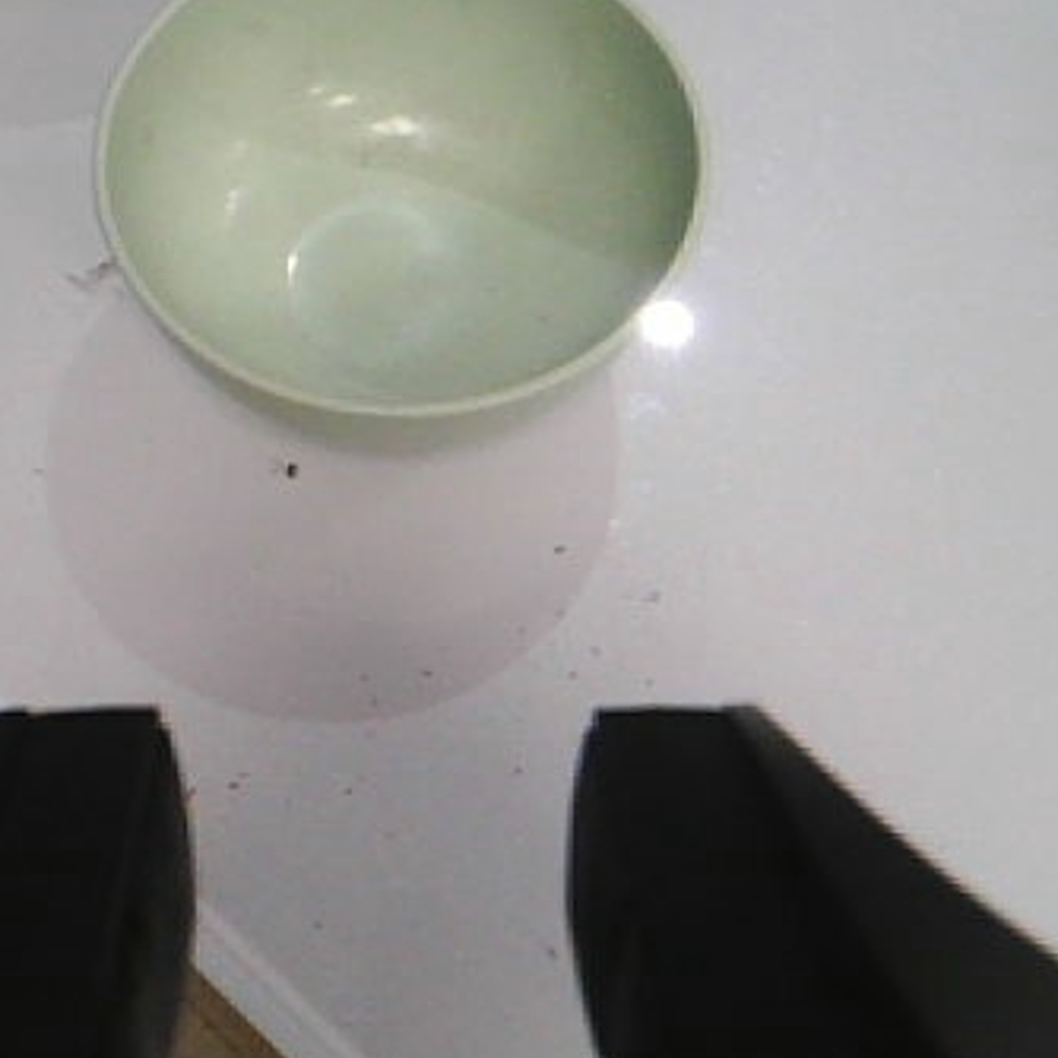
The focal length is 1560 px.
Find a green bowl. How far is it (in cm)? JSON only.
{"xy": [397, 150], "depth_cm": 39.1}
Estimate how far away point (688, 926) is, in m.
0.09
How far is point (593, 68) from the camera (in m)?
0.36
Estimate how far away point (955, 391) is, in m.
0.38
